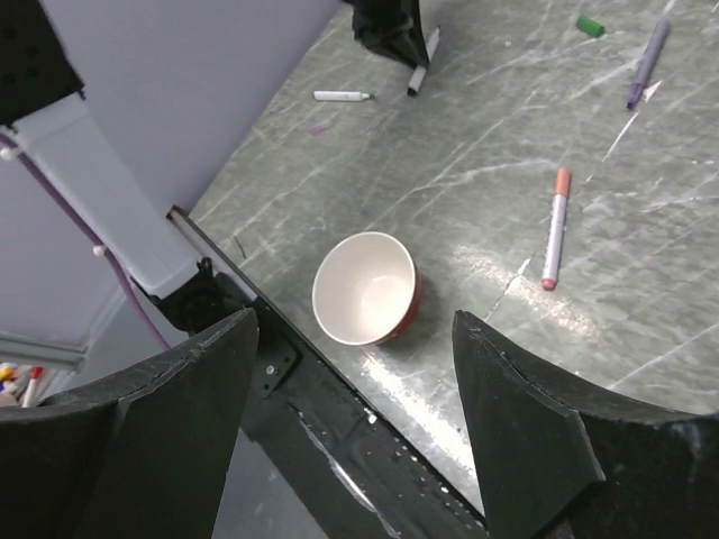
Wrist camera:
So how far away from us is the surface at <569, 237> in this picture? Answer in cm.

around 41.9 cm

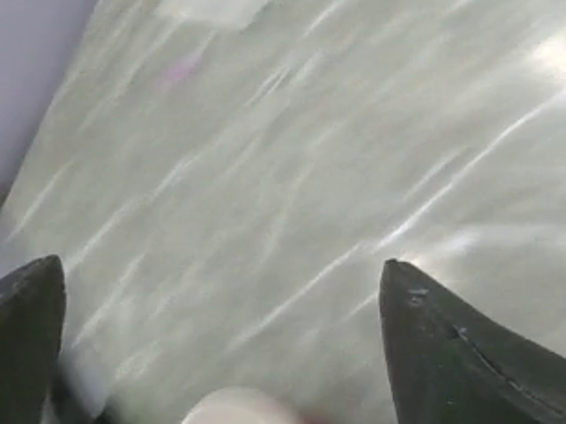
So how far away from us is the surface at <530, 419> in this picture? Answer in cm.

around 7.3 cm

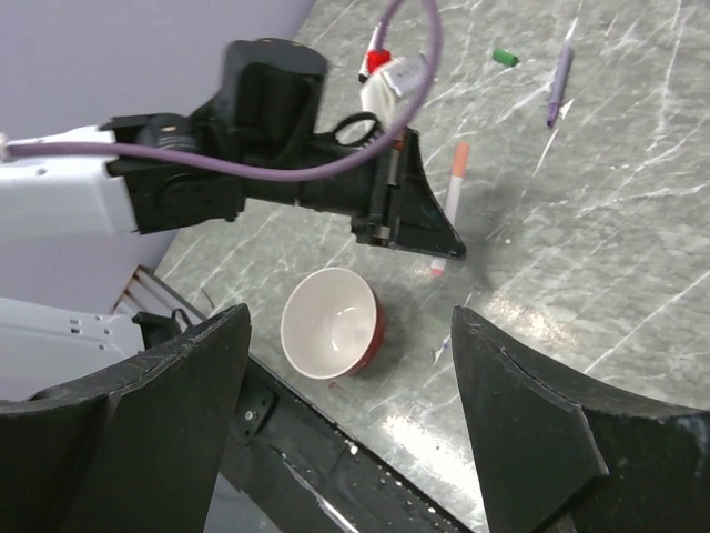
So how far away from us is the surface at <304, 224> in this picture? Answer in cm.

around 59.5 cm

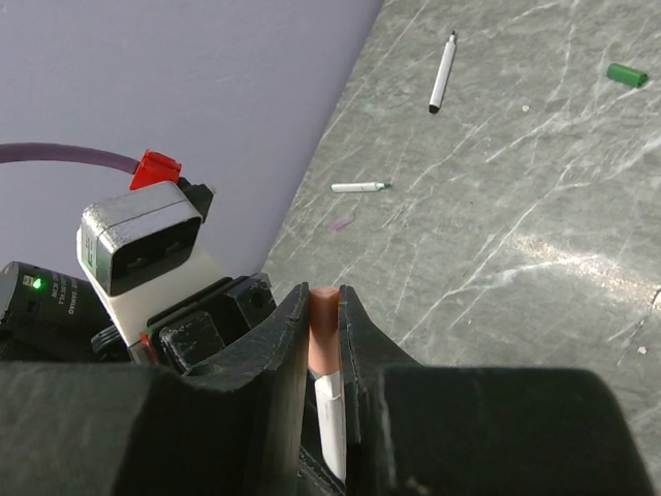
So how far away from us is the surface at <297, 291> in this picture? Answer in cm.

around 13.5 cm

